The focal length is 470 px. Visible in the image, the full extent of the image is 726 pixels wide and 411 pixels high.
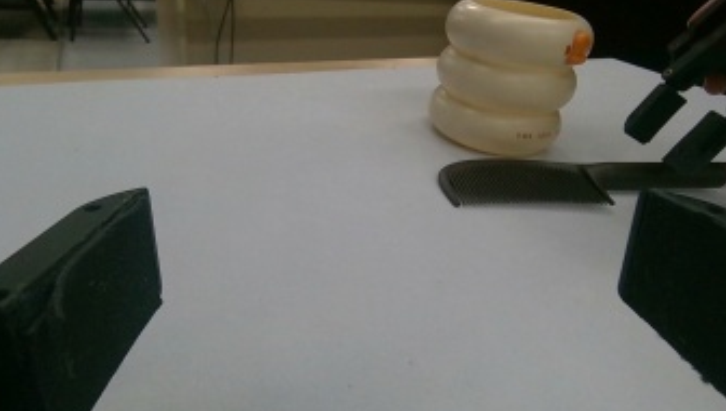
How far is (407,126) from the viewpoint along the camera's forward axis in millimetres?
391

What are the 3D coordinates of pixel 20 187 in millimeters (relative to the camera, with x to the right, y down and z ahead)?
(-192, -10, 252)

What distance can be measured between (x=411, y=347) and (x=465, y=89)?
0.697 feet

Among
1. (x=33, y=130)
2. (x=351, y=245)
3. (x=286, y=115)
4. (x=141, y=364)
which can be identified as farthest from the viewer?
(x=286, y=115)

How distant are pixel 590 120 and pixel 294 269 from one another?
1.217 feet

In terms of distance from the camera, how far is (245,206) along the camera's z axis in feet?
0.865

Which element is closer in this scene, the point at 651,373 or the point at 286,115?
the point at 651,373

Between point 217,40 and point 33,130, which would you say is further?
point 217,40

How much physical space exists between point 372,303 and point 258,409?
2.77 inches

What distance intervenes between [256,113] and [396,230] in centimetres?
18.0

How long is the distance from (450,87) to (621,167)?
0.432ft

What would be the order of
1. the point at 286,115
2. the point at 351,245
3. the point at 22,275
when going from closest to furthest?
the point at 22,275
the point at 351,245
the point at 286,115

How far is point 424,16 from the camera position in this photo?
1855 millimetres

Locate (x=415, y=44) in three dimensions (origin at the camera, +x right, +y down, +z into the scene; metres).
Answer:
(0.213, -0.655, 1.907)

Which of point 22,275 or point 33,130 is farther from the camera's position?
point 33,130

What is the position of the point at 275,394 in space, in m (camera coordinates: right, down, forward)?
(-0.031, 0.067, 0.166)

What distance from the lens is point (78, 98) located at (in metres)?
0.364

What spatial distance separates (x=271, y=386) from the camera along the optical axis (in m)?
0.168

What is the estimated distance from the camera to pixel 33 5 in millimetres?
2768

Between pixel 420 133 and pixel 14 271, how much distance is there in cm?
34.3

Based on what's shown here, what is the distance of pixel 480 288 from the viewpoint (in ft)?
0.756

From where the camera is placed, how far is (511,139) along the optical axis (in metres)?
0.345

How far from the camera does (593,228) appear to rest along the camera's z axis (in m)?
0.291
